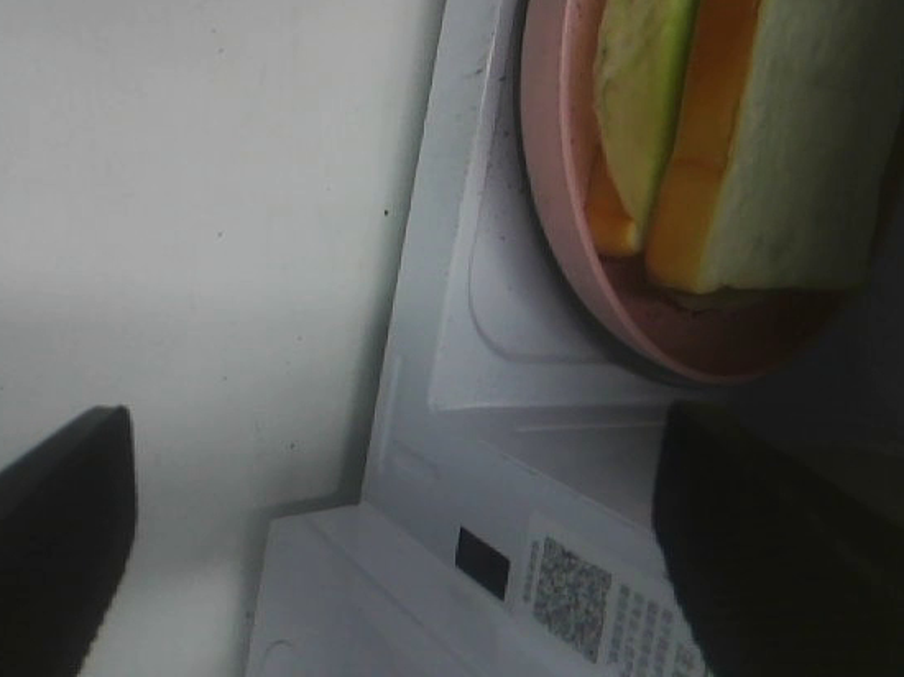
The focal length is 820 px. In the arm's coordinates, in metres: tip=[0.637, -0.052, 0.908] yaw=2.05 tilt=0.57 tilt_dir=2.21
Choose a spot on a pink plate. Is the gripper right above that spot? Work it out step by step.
Pink plate: at (728, 344)
Where the gripper would land: (106, 233)
Error right in the picture ~ 0.200 m
Error up in the picture ~ -0.052 m
Picture right, in the arm's axes = (cos(yaw), sin(yaw)) = (cos(2.05), sin(2.05)) = (-0.461, 0.887)
Picture up, in the arm's axes = (-sin(yaw), cos(yaw)) = (-0.887, -0.461)
Move = error right * picture right + error up * picture up = 0.200 * (-0.461, 0.887) + (-0.052) * (-0.887, -0.461) = (-0.046, 0.201) m
Target = tip + move = (0.637, -0.052) + (-0.046, 0.201) = (0.591, 0.149) m
Length of the move = sqrt((-0.046)**2 + 0.201**2) = 0.206 m
Lined up (within 0.02 m)? 0.206 >= 0.02, so no
